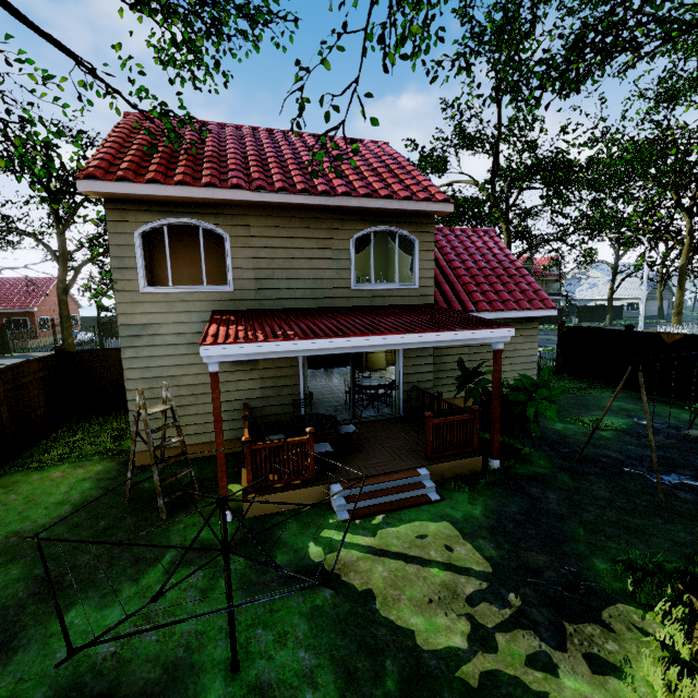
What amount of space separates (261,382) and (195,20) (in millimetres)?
8856

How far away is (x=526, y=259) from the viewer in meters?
49.6

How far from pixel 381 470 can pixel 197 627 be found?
153 inches

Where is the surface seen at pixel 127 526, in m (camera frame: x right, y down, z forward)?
(-3.86, 3.08, 6.07)

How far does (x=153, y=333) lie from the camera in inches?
317

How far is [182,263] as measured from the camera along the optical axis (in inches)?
424

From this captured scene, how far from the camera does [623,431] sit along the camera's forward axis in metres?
9.65

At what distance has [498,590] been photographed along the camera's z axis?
14.9ft

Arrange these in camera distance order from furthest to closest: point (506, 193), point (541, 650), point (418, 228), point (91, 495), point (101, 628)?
1. point (506, 193)
2. point (418, 228)
3. point (91, 495)
4. point (101, 628)
5. point (541, 650)

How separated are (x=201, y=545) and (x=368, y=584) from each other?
2726 millimetres

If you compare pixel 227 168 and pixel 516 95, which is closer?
pixel 516 95

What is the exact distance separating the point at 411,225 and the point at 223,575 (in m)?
8.83

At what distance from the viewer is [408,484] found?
6.84 m

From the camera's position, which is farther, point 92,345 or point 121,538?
point 92,345

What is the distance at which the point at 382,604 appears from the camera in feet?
14.4

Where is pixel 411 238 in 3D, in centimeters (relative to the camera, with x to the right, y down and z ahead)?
(174, -307, 966)

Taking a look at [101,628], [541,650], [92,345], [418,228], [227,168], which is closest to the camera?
[541,650]

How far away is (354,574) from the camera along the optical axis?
4879 millimetres

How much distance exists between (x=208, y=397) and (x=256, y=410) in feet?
3.99

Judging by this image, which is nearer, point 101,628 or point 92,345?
point 101,628

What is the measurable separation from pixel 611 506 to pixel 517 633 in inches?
144

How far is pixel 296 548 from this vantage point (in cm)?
542

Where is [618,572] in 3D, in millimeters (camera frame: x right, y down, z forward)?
(3601, 2976, 4656)
